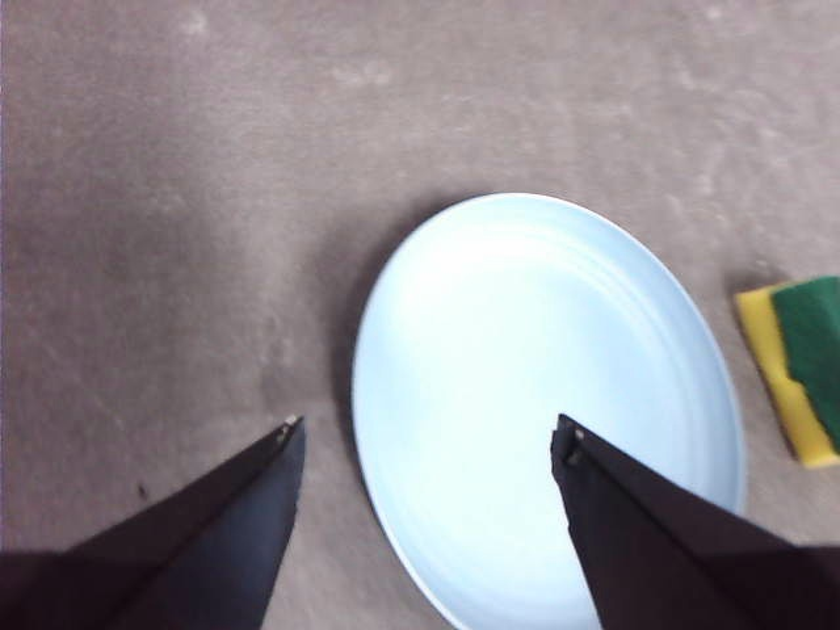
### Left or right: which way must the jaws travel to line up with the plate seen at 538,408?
right

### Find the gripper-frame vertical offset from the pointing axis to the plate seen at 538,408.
down 6.8 centimeters

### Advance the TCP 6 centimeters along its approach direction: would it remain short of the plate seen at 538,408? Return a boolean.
true

